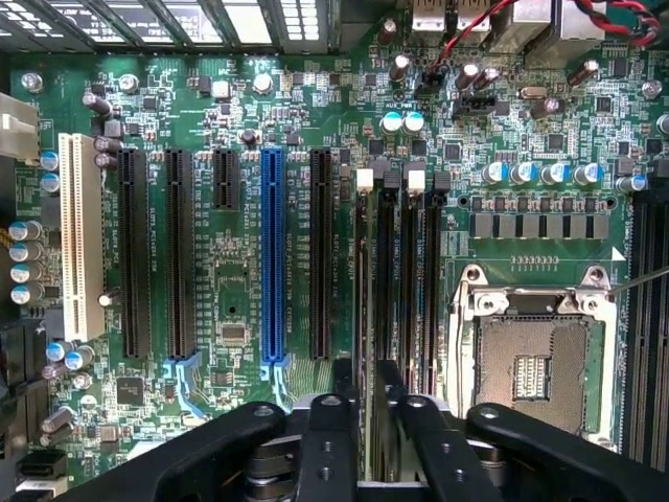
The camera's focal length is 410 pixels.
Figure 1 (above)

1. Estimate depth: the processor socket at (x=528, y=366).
185 millimeters
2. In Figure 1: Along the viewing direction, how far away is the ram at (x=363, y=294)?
183 millimeters
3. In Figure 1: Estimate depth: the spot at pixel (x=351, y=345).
186 millimeters
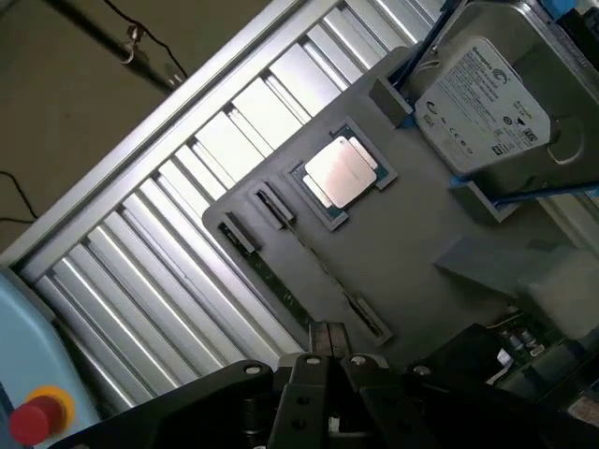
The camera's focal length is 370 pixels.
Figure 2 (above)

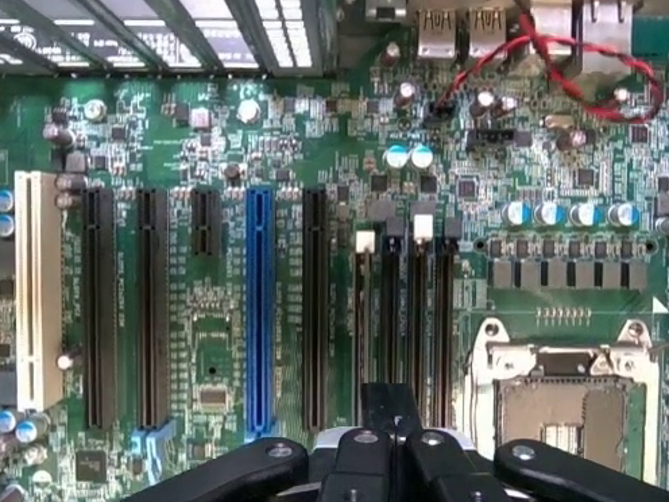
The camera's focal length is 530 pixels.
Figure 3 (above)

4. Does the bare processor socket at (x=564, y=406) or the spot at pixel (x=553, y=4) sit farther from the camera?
The bare processor socket at (x=564, y=406)
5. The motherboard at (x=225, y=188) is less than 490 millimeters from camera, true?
Yes
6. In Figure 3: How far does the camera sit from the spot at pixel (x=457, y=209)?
203 millimeters
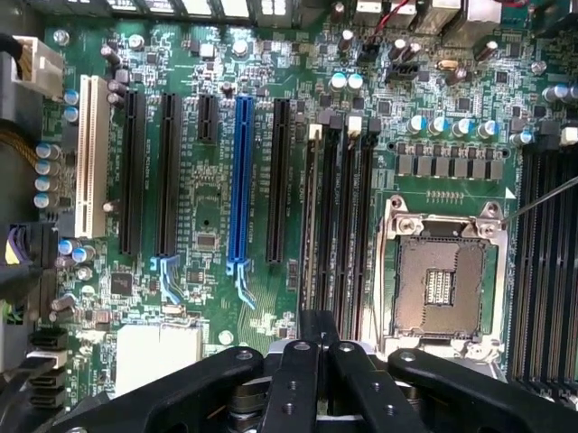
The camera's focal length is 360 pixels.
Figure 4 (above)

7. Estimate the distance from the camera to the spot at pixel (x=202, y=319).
205 millimeters
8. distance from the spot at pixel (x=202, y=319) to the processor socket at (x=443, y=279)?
141 millimeters
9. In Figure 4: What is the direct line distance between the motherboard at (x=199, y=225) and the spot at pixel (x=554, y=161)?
205 millimeters
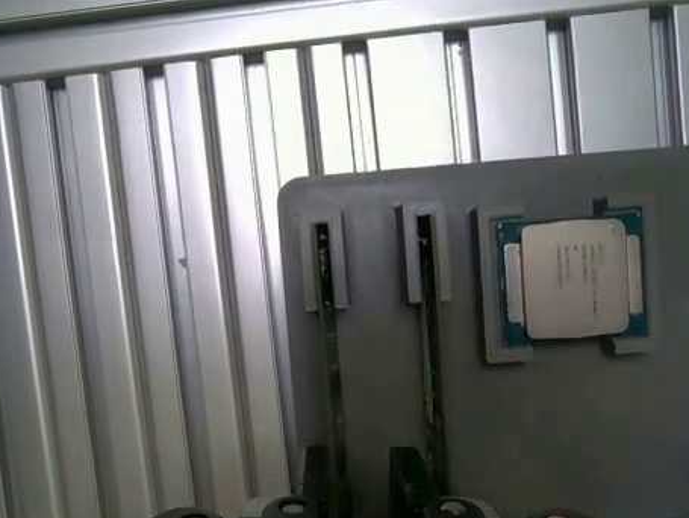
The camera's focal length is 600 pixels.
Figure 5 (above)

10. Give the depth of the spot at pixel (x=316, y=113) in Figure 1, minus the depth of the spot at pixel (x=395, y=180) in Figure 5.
-53 millimeters
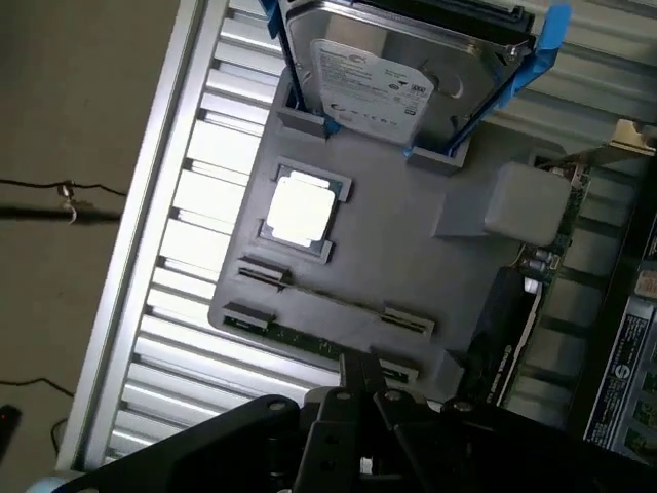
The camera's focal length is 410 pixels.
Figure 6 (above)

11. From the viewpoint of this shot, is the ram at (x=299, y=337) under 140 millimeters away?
No
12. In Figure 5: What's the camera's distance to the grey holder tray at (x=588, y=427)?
233 millimeters
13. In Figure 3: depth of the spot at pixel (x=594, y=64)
171 millimeters
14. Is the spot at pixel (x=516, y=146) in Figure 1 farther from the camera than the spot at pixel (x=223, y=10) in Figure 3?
Yes
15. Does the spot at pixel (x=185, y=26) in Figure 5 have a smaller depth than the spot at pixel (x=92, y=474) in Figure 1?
No
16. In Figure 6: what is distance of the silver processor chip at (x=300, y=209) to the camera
288 millimeters
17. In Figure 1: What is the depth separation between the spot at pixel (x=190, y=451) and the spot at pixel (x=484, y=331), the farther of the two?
99 millimeters
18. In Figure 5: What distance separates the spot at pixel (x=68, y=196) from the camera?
240 millimeters
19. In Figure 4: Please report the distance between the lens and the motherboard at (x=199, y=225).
203 millimeters
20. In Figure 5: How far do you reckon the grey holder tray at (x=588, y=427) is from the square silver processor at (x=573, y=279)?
61 millimeters
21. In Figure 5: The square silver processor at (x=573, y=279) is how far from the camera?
219 millimeters
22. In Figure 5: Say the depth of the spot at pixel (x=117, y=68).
240 millimeters
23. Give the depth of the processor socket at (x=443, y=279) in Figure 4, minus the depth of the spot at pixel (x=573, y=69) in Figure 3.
27 millimeters
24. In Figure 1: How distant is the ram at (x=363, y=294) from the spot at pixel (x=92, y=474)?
151 millimeters
